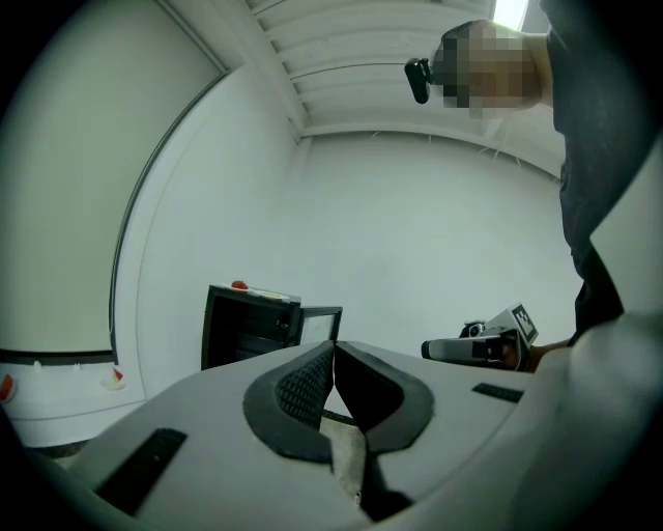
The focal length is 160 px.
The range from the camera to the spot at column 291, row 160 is 61.0 inches.
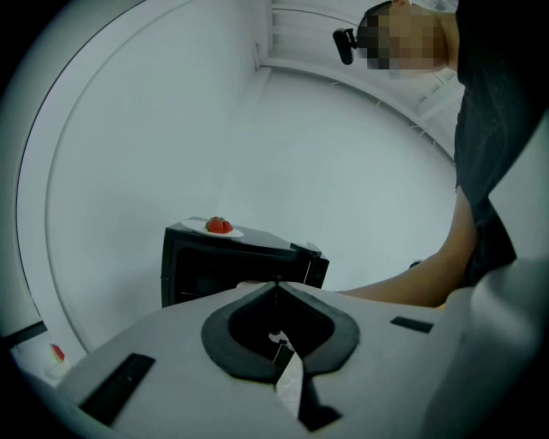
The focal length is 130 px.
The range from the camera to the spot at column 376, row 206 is 42.0 inches.
